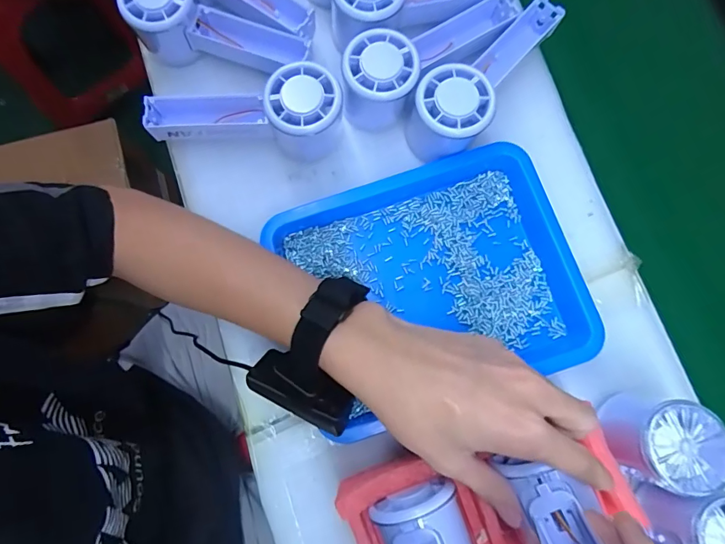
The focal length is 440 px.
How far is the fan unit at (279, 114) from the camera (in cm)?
34.8
